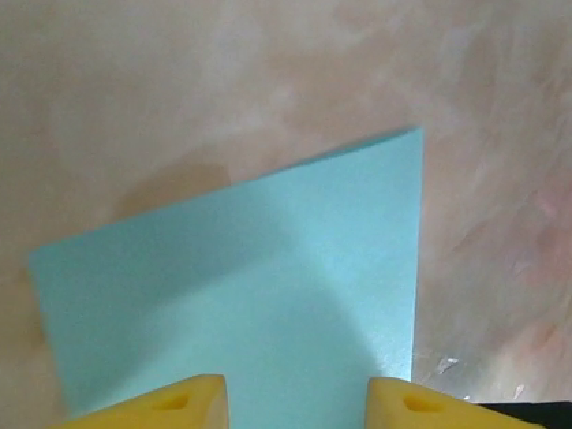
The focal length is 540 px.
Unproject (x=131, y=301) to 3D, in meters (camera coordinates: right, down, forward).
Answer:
(-0.027, 0.015, 0.096)

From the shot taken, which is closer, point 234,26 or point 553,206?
point 234,26

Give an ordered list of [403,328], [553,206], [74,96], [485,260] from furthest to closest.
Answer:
1. [553,206]
2. [485,260]
3. [403,328]
4. [74,96]

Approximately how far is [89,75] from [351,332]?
94mm

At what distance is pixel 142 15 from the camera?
0.084 m

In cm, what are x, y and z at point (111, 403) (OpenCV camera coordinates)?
(-3.2, 3.5, 9.9)

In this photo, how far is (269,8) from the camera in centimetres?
9.9

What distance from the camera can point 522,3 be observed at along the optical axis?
15.8 cm

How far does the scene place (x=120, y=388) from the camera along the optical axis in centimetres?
9.9

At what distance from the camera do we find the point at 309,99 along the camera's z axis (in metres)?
0.111

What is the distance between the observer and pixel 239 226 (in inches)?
4.26

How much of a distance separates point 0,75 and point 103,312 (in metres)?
0.042

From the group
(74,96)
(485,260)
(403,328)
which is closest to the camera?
(74,96)

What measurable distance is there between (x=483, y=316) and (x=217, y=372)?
0.121m

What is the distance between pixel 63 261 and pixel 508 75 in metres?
0.139

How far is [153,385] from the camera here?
10.4 cm

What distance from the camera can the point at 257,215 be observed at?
111mm

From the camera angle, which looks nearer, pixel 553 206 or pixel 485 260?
pixel 485 260

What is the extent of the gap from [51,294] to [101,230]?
13mm

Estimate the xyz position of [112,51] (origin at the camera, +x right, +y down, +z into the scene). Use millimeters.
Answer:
(-27, -25, 82)

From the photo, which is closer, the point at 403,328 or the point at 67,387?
the point at 67,387

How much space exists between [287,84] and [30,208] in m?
0.053

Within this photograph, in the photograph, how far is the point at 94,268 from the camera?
0.090 m
